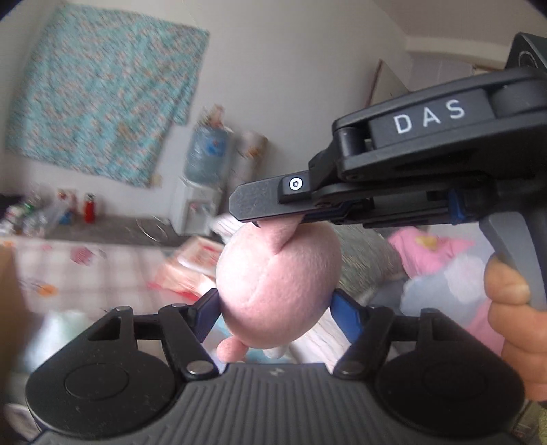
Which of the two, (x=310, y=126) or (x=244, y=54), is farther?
(x=310, y=126)

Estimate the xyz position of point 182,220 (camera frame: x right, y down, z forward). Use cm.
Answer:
(-60.1, -10.7, 161.3)

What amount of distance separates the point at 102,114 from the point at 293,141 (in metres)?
1.430

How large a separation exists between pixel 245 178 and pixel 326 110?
940mm

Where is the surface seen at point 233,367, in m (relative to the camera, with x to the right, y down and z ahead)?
(-0.011, 0.034, 0.060)

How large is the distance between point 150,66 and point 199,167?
78.2 cm

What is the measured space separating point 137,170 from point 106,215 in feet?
1.299

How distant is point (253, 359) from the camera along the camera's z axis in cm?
31.0

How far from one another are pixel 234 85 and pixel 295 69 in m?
0.516

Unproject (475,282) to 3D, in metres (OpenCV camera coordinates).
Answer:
(0.362, 0.084, 0.354)

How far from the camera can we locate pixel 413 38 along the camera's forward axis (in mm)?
1991

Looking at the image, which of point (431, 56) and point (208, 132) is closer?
point (208, 132)

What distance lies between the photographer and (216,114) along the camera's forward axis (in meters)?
1.452

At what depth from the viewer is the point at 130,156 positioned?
1.427m

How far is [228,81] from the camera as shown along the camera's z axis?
1519mm

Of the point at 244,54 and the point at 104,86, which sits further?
the point at 244,54

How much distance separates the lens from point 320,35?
5.323 feet

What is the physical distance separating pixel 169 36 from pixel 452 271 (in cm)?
187.9

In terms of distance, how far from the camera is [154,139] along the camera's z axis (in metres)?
1.457

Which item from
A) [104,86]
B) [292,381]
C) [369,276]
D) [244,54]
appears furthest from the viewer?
[244,54]

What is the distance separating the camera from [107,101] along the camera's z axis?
1.194 meters

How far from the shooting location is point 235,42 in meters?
1.403

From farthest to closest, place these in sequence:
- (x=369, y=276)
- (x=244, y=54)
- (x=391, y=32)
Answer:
(x=391, y=32)
(x=244, y=54)
(x=369, y=276)
